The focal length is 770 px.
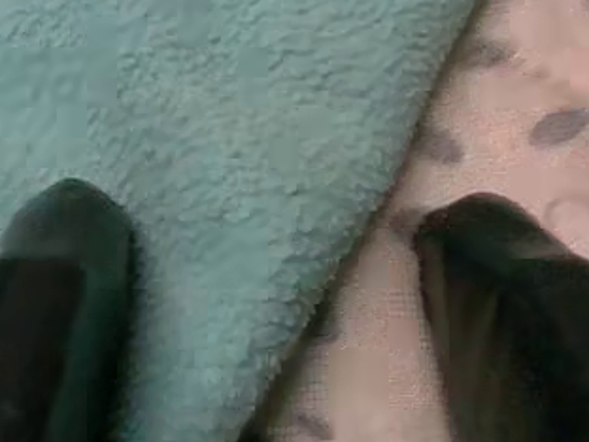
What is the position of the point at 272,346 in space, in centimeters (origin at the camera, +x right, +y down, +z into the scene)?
(-0.3, 1.4, 8.8)

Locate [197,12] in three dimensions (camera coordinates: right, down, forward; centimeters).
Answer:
(-1.3, -2.8, 10.1)

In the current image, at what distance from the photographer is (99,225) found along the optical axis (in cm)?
8.8

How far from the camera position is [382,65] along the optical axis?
0.327 feet

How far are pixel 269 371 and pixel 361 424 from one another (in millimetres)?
12

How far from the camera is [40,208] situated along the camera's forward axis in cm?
8.8

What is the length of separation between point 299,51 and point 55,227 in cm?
3.8

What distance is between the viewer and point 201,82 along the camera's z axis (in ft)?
0.326

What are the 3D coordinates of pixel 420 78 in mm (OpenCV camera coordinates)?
(16, -19, 103)

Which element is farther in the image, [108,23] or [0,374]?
[108,23]

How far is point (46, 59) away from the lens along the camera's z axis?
4.19 inches

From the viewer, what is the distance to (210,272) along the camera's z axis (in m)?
0.093

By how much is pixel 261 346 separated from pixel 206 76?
0.119ft

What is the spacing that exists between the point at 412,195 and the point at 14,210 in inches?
2.11

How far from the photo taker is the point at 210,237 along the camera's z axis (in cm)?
9.5

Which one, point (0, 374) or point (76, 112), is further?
point (76, 112)

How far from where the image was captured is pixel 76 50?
0.346 ft

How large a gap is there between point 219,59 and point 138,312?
0.113 ft

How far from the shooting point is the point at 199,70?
9.9 cm

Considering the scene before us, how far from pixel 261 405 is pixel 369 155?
0.108 ft
